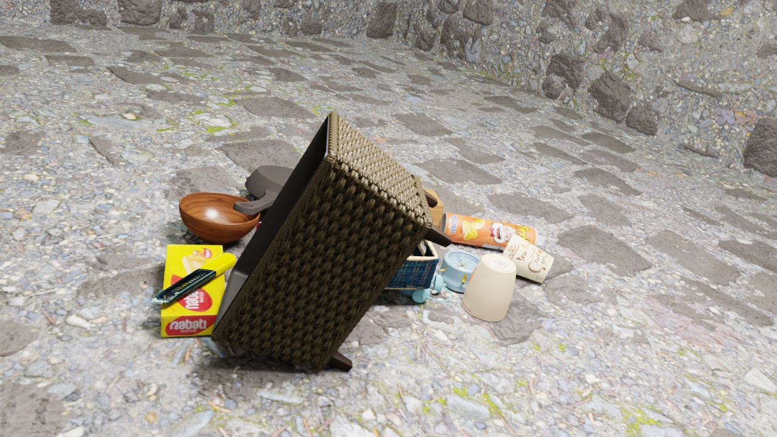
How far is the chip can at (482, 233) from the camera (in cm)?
125.5
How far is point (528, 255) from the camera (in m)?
1.147
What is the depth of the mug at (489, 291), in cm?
103.0
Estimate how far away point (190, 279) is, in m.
0.850
